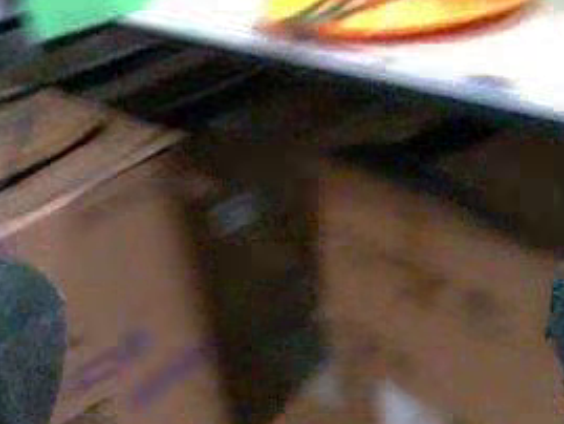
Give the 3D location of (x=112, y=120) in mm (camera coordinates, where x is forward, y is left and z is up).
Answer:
(990, 199, 106)

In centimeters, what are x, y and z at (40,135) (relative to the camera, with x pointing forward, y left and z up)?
(99.2, 28.4, 9.0)

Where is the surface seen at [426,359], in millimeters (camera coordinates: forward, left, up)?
(850, -144, -148)

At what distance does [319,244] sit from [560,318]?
830 millimetres

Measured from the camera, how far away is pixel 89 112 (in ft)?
3.365

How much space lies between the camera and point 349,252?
892 millimetres

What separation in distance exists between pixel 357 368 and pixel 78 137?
41.2cm

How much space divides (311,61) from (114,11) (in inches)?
10.30

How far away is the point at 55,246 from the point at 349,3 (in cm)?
36.8

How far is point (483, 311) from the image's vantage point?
2.521 ft

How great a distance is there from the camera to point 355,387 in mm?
967

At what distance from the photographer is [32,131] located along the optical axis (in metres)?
1.005

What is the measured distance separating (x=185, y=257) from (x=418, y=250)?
0.272 m

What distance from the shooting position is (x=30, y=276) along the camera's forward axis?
96mm

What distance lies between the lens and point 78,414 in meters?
0.886

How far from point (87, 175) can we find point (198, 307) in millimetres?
207

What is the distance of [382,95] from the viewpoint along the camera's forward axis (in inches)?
23.57

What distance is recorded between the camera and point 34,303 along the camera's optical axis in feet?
0.305
